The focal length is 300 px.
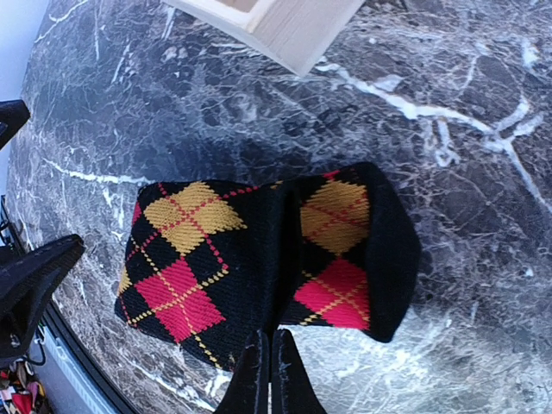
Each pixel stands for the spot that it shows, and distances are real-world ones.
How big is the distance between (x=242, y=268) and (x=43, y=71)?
486 millimetres

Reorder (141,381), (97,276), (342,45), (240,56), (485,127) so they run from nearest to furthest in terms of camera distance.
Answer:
(485,127) → (342,45) → (240,56) → (141,381) → (97,276)

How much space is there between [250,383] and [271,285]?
3.6 cm

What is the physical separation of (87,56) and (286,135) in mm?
274

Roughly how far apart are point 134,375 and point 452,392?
0.263 m

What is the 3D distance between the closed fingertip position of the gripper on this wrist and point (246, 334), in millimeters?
12

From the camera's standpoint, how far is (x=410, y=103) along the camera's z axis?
11.8 cm

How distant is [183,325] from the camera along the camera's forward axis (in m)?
0.115

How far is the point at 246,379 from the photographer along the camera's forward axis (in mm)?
71

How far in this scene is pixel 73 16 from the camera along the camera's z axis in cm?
29.5

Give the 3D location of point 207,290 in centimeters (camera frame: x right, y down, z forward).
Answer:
(-2.4, 3.3, 11.3)

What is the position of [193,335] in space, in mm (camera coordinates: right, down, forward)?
(-30, 52, 110)

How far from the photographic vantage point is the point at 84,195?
25.5 cm

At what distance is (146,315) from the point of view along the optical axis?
0.125m

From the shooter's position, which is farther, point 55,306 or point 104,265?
point 55,306

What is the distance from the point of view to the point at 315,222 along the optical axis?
0.442 feet

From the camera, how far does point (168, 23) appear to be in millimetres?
193

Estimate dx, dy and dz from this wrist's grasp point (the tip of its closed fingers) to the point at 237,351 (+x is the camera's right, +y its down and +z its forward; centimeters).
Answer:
(-1.1, 0.1, 0.5)

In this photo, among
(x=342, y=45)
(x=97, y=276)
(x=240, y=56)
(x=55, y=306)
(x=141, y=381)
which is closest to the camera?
(x=342, y=45)

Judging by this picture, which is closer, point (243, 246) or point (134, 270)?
point (243, 246)

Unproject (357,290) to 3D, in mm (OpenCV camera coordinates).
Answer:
(40, 37, 123)

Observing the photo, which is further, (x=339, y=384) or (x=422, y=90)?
(x=339, y=384)

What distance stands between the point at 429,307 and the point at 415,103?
94 millimetres

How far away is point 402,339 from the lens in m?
0.123

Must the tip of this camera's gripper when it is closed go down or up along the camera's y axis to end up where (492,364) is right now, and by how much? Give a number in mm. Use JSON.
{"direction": "down", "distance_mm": 24}

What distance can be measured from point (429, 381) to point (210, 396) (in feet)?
0.498

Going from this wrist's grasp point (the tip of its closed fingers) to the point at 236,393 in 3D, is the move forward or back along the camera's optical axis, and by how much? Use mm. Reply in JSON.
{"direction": "back", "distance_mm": 29}
